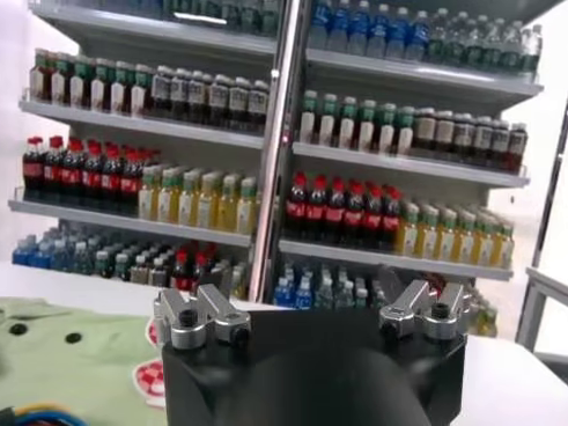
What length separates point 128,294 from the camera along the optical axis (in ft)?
1.890

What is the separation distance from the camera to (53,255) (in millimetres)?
1454

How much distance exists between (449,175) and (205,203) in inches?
34.89

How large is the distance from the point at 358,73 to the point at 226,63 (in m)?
0.553

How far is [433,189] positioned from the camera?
1661mm

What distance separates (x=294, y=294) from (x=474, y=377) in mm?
994

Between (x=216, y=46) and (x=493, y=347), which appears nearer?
(x=493, y=347)

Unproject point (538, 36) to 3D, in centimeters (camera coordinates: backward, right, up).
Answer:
(-131.2, 92.0, 63.8)

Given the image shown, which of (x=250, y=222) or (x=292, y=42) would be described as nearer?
(x=292, y=42)

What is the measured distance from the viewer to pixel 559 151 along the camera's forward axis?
3.974ft

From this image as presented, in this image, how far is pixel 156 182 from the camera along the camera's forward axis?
1.456 metres

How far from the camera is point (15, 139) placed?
221.2 cm

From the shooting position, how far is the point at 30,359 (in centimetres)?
39.0

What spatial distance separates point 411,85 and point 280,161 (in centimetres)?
64.7

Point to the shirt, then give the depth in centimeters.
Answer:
(45, 352), 40.3 centimeters

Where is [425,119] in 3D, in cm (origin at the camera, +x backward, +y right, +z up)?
(-135.7, 51.3, 33.8)

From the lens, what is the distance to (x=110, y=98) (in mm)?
1449

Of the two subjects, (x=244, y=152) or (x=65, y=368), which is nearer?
(x=65, y=368)
